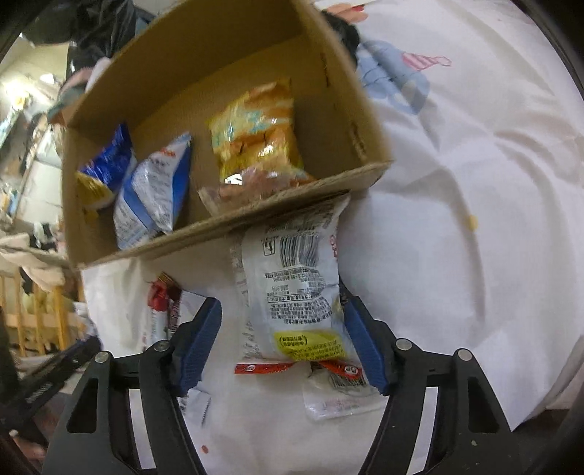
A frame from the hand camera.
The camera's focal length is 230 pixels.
Q: What distance is the yellow label at column 310, row 346 from the camera at?
A: About 10.3 centimetres.
Q: which one closer to camera, the yellow bag at column 258, row 135 or point column 262, row 60?
A: The yellow bag at column 258, row 135.
Q: Depth reading at the small flat packet at column 339, row 395?
A: About 12.5 centimetres.
Q: From the camera, how far is point column 368, row 268?
A: About 14.0 centimetres.
Q: Depth reading at point column 352, row 250?
A: About 14.6 centimetres.
Q: Compute the depth of point column 397, row 130 in camera coordinates.
A: About 14.5 centimetres.
